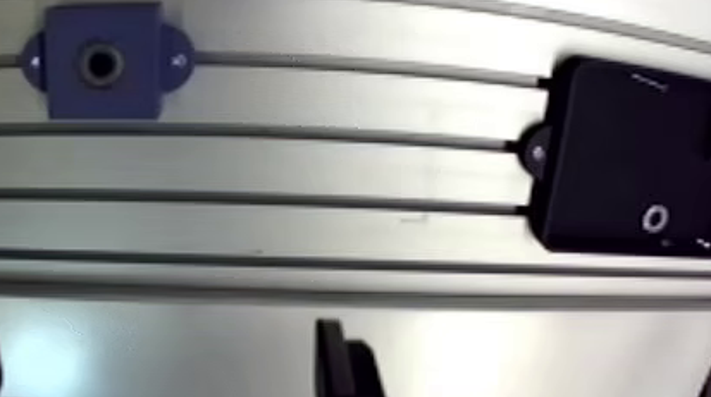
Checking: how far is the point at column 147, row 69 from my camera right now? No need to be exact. Looks like 16 inches.
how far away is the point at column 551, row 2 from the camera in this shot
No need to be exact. Close to 17 inches.
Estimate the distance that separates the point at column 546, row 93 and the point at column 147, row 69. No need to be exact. Close to 11 inches.
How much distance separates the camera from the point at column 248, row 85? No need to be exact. Depth: 17 inches.
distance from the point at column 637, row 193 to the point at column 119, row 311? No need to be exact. About 16 inches, straight-line.
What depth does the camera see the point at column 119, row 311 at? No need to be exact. Its depth is about 19 inches.
